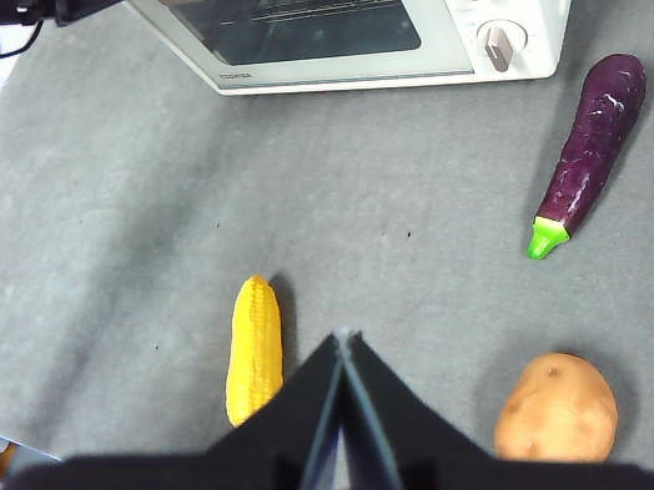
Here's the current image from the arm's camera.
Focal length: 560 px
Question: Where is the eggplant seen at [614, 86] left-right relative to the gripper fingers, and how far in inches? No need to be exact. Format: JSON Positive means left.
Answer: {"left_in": -8}

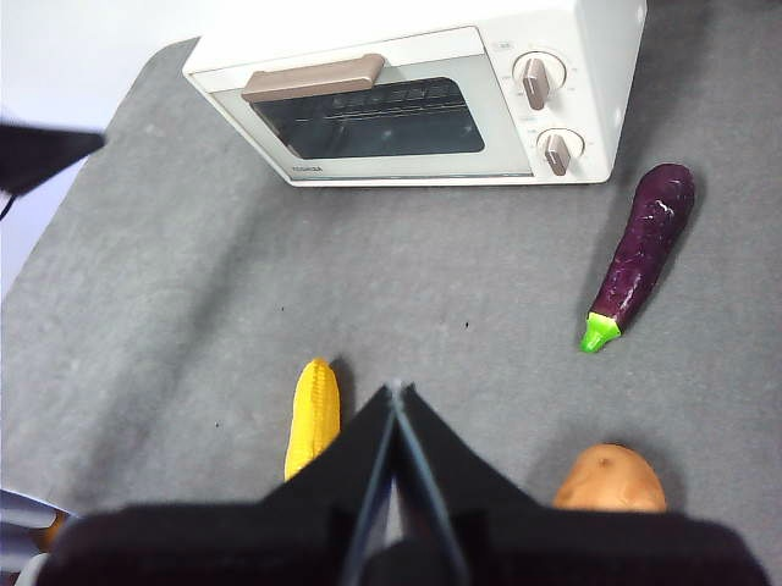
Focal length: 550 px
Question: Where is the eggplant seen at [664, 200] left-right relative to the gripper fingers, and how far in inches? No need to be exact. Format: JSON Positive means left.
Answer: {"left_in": -8}

